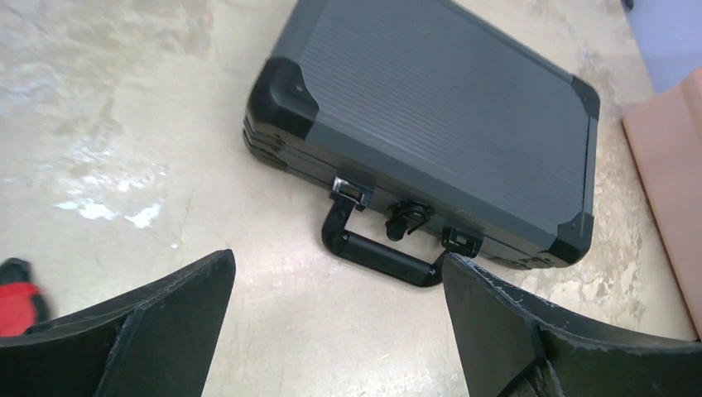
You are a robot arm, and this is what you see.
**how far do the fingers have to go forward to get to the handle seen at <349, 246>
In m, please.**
about 0.108 m

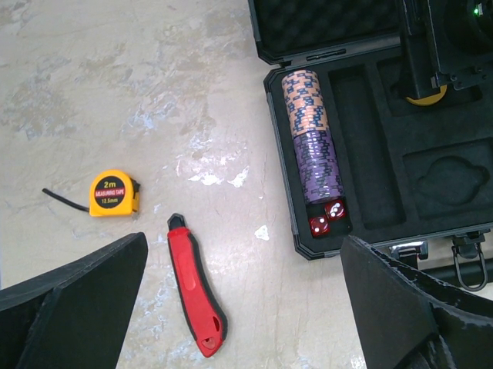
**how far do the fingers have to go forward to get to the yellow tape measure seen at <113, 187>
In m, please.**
about 0.184 m

